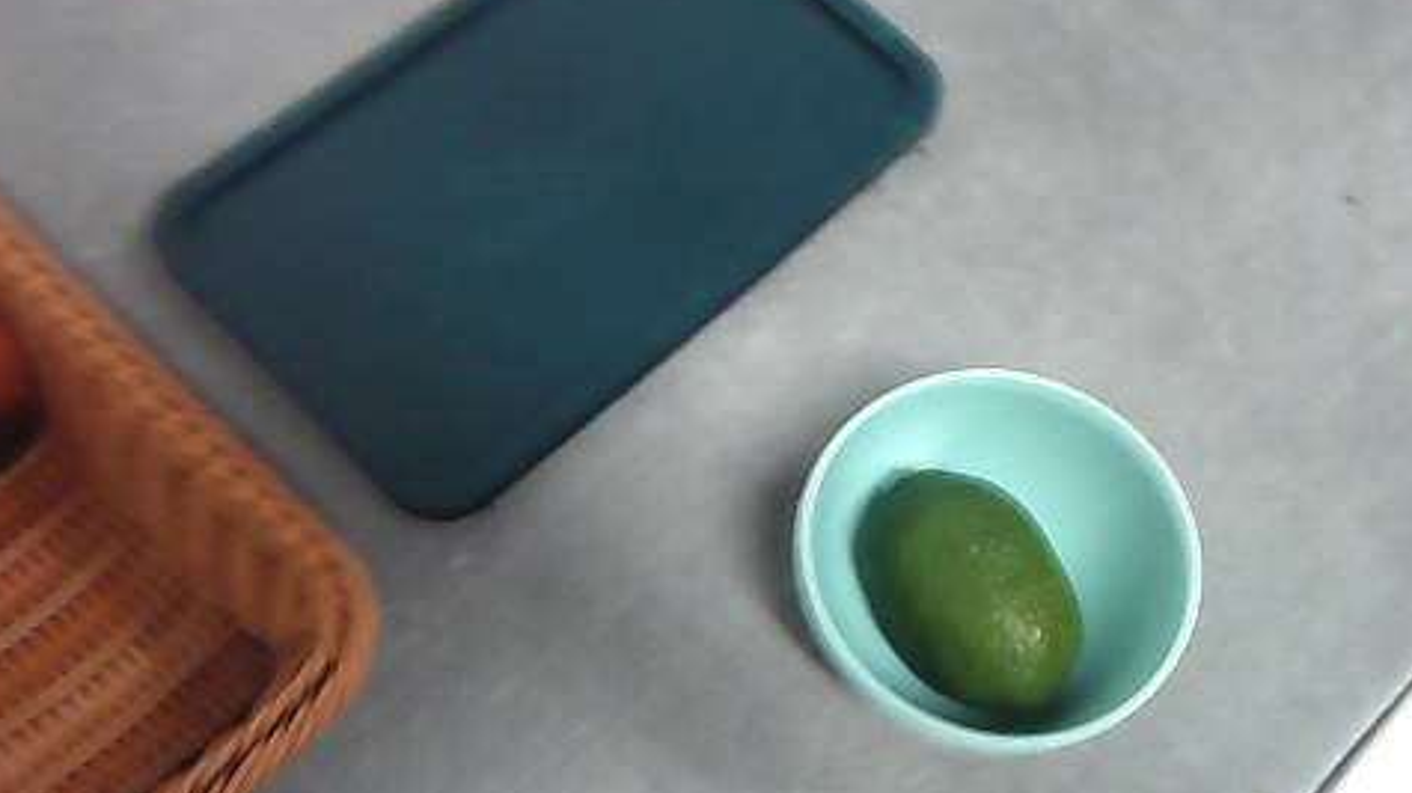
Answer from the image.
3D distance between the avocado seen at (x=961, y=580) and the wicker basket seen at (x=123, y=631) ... 26.0 cm.
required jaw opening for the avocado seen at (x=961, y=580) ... 5.7 cm.
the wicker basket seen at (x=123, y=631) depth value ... 42.2 cm.
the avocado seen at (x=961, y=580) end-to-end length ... 8.2 cm.
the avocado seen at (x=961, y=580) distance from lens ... 40.3 cm.
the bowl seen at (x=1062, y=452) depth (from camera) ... 43.8 cm.
